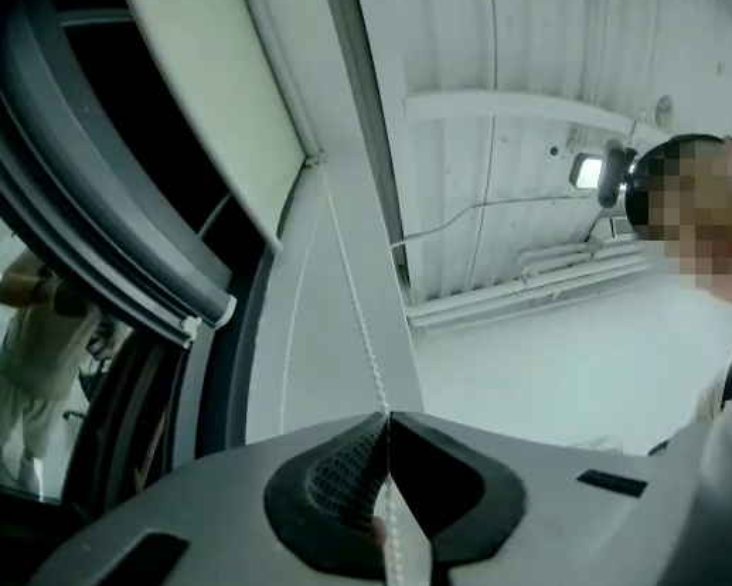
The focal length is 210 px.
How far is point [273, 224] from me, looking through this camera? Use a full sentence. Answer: The camera sees point [273, 224] at a depth of 44.9 cm.
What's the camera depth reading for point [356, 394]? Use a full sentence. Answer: Relative to the camera, point [356, 394] sits at a depth of 23.6 cm.
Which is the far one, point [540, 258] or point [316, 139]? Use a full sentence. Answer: Measured from the camera, the farther of point [540, 258] and point [316, 139] is point [540, 258].
